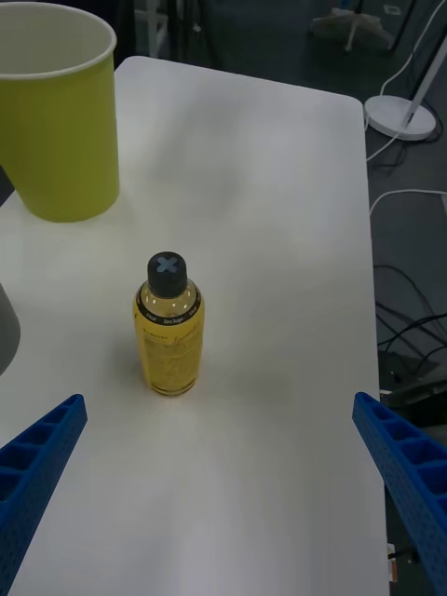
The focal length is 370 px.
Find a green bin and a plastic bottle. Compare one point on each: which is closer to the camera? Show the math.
Green bin: pixel (61, 141), depth ≈ 45.6 cm
Plastic bottle: pixel (169, 331), depth ≈ 30.2 cm
Comparison: 30.2 < 45.6
Closer to the camera: plastic bottle
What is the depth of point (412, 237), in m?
1.74
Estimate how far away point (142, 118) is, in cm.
76.1
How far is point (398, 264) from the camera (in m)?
1.63
